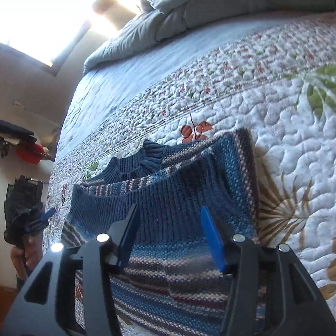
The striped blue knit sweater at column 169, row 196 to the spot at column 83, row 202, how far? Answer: The actual distance between the striped blue knit sweater at column 169, row 196 and the spot at column 83, row 202 is close to 10.7 in.
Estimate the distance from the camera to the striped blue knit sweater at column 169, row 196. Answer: The camera is separated from the striped blue knit sweater at column 169, row 196 by 7.8 in.
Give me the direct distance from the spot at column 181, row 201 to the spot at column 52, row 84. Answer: In the real scene, the spot at column 181, row 201 and the spot at column 52, row 84 are separated by 100.7 in, point to point.
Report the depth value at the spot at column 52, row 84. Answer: The spot at column 52, row 84 sits 63.4 in from the camera.
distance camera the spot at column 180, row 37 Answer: From where the picture was taken, the spot at column 180, row 37 is about 15.6 in away.
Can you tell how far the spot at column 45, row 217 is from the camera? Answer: The distance between the lens and the spot at column 45, row 217 is 12.5 in.
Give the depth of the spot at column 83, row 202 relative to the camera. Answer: From where the picture was taken, the spot at column 83, row 202 is about 14.0 in away.
